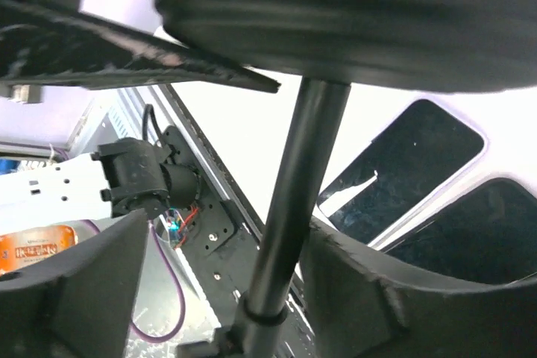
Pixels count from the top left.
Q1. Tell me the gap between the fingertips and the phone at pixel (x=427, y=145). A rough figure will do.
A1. 233 millimetres

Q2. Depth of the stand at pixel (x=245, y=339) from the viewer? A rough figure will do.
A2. 137 millimetres

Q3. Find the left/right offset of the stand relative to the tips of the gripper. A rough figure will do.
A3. right by 11 millimetres

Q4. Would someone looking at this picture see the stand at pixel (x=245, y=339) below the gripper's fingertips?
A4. yes

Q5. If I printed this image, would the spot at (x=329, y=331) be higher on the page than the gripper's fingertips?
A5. no

